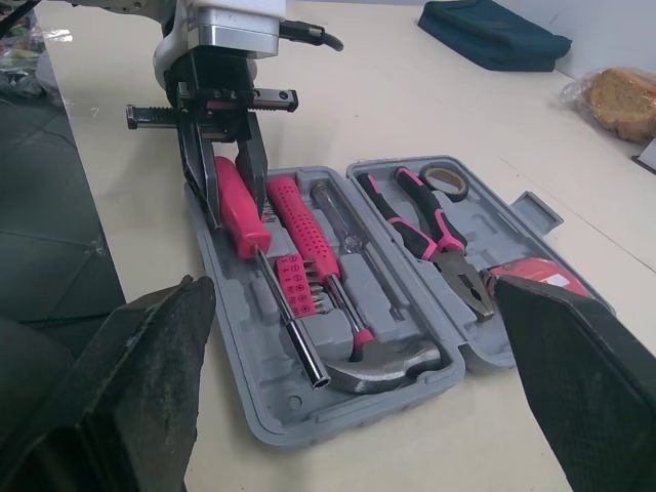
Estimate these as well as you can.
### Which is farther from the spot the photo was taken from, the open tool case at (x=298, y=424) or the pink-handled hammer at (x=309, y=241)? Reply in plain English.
The pink-handled hammer is deeper.

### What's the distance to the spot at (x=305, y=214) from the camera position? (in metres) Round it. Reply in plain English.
About 0.28 metres.

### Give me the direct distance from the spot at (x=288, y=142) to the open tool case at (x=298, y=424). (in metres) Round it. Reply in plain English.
Around 0.27 metres.

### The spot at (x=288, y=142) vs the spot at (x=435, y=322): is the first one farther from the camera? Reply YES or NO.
YES

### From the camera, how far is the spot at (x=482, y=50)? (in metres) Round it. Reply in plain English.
Around 0.72 metres.

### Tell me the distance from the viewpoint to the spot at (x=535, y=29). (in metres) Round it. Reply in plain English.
Looks like 0.81 metres.

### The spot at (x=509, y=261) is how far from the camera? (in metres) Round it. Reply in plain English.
0.30 metres.

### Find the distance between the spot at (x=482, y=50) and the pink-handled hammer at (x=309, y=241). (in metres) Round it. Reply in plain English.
Best guess: 0.64 metres.

